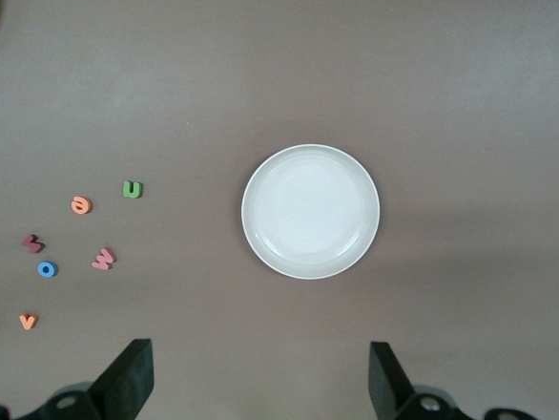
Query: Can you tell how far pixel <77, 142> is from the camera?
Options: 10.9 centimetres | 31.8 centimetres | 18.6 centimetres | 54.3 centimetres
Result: 54.3 centimetres
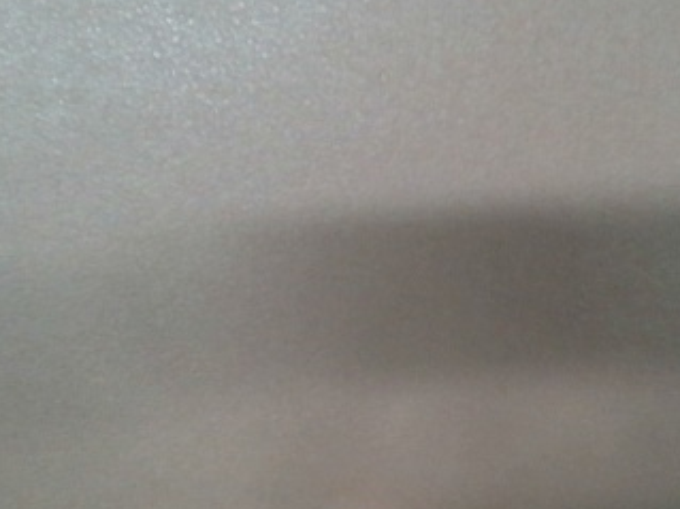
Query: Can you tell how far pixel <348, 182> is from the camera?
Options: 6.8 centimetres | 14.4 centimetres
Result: 14.4 centimetres
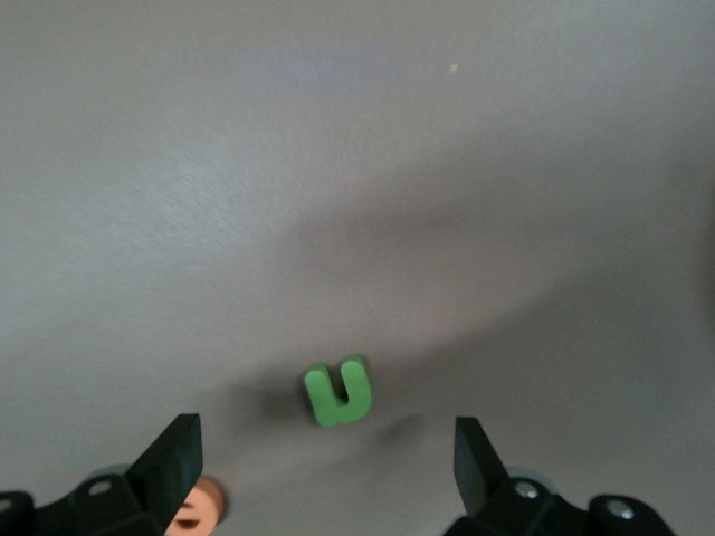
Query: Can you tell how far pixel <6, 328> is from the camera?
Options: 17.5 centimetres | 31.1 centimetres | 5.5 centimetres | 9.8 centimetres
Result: 17.5 centimetres
